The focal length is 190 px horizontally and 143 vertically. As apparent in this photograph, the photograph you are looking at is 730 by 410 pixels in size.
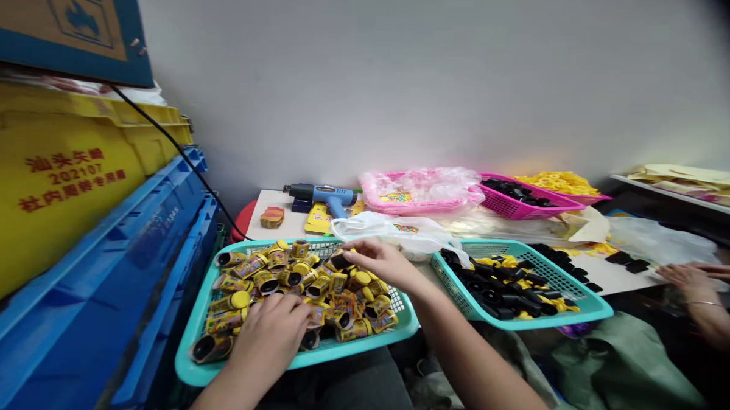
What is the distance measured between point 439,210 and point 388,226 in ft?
0.632

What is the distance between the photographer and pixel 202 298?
271mm

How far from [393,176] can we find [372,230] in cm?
38.2

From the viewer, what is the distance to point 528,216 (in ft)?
2.230

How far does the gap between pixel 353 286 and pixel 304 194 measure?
1.295 feet

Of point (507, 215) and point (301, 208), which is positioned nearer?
point (301, 208)

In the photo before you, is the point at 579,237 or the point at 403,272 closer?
the point at 403,272

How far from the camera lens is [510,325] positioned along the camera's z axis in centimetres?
37.5

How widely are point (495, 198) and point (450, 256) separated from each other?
349 millimetres

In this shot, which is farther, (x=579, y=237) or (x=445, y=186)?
(x=579, y=237)

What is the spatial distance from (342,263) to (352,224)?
17.9 centimetres

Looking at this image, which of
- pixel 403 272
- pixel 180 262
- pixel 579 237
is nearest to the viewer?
pixel 403 272

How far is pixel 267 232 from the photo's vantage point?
0.545m

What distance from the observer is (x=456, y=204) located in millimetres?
604

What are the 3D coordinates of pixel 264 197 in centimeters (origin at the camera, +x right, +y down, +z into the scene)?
(-37.2, -3.7, 67.2)

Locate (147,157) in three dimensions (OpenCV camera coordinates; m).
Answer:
(-0.406, -0.118, 0.319)

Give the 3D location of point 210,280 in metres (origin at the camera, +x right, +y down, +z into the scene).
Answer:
(-0.265, 0.171, 0.298)

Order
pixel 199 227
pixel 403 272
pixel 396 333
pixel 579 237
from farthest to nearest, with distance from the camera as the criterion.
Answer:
pixel 579 237, pixel 199 227, pixel 396 333, pixel 403 272

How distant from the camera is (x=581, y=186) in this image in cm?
86.3

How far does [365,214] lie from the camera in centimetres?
52.0

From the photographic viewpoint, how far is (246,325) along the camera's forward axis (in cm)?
22.1

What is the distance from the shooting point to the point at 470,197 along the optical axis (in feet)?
2.045

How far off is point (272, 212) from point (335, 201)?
201mm
